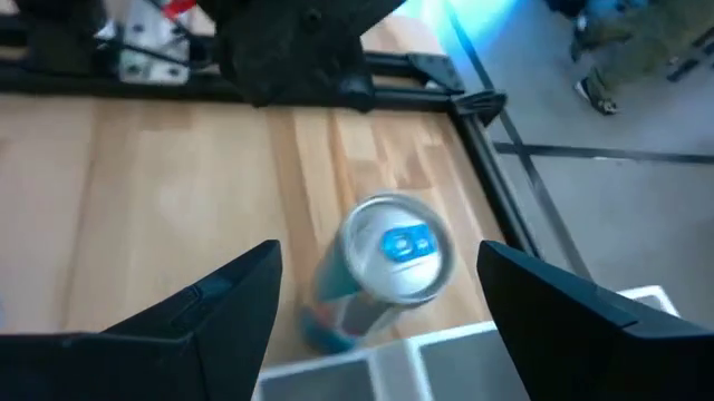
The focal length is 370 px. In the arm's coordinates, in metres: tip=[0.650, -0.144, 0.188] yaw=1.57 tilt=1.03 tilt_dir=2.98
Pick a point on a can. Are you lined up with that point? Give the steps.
Can: pixel (385, 267)
Spot straight below the gripper: (313, 364)
Offset right in the image ≈ 0.012 m
Offset up in the image ≈ 0.018 m
Image right, in the arm's axes = (cos(yaw), sin(yaw)) = (cos(1.57), sin(1.57)) = (0.001, 1.000)
Image up, in the arm's axes = (-sin(yaw), cos(yaw)) = (-1.000, 0.001)
Move = offset right · image right + offset up · image up = 0.012 · (0.001, 1.000) + 0.018 · (-1.000, 0.001) = (-0.018, 0.012) m
Target = tip + move = (0.650, -0.144) + (-0.018, 0.012) = (0.632, -0.132) m
Distance to move = √((-0.018)² + 0.012²) = 0.022 m
Lined up (within 0.02 m)? 0.022 ≥ 0.02, so no
